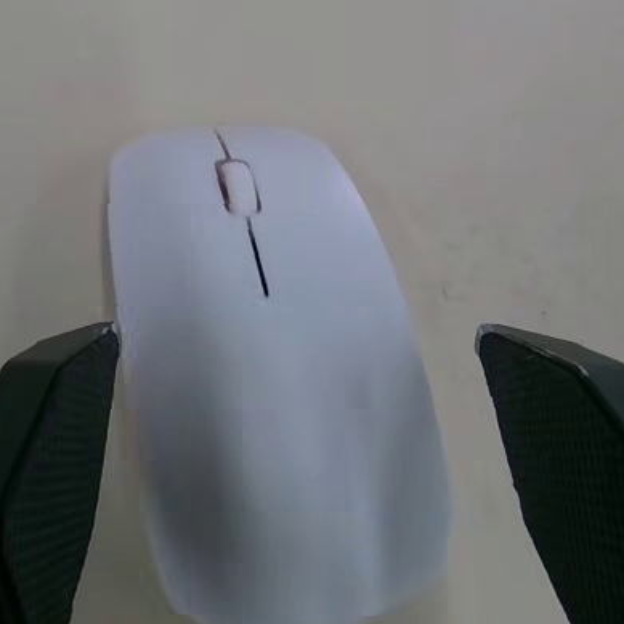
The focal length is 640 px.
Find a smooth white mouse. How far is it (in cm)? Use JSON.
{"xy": [297, 501], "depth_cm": 9.2}
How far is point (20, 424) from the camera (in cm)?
6.7
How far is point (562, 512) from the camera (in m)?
0.076
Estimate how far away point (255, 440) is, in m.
0.095
